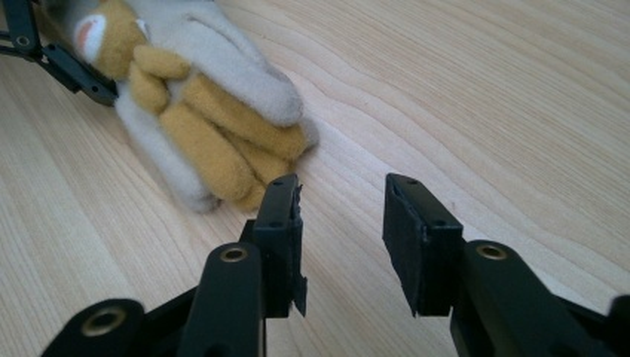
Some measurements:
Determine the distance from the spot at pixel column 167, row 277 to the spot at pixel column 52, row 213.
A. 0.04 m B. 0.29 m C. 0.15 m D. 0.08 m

D. 0.08 m

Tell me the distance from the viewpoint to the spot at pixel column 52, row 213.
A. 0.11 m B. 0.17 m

B. 0.17 m

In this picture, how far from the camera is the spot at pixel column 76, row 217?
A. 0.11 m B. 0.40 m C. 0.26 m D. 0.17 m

D. 0.17 m

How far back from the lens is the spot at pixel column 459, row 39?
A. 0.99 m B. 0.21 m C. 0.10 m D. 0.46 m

B. 0.21 m

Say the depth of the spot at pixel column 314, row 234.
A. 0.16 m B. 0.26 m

A. 0.16 m

